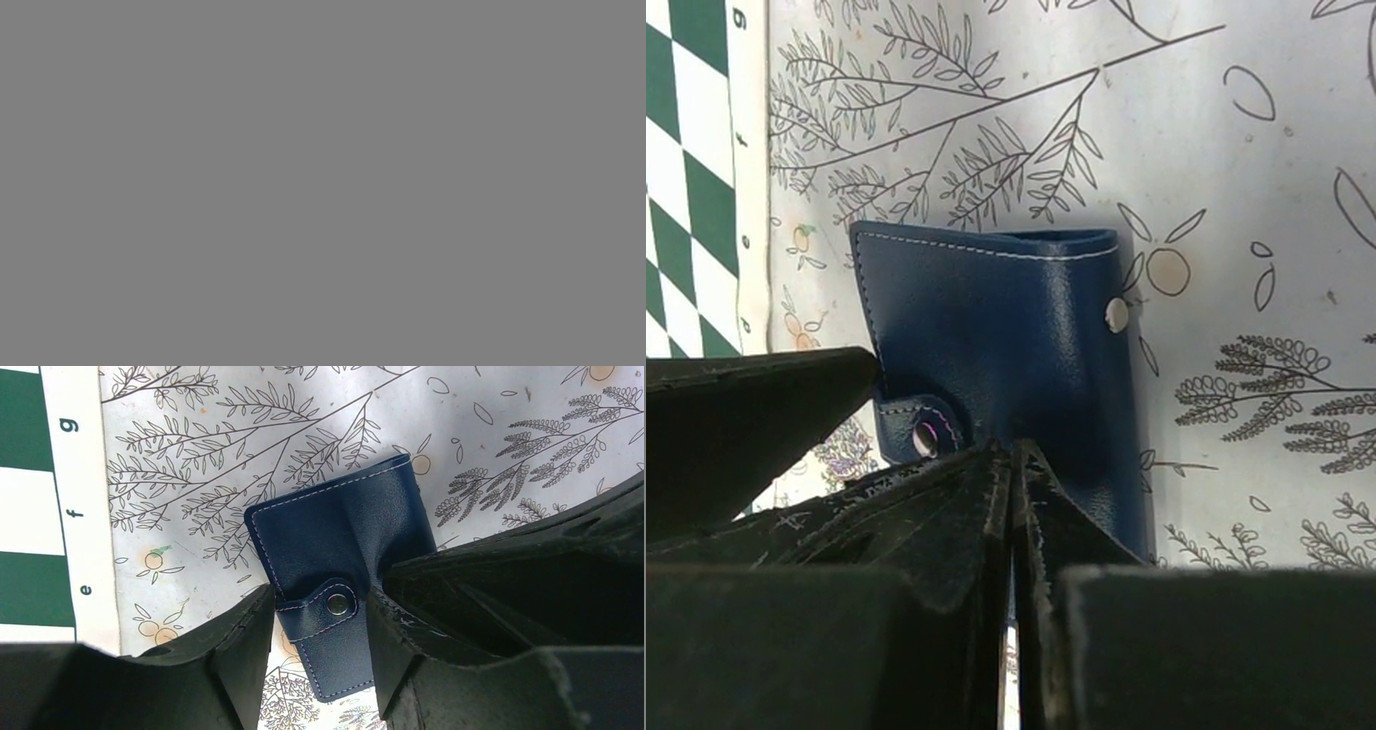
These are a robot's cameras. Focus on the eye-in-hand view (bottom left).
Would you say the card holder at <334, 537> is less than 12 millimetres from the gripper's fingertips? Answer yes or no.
No
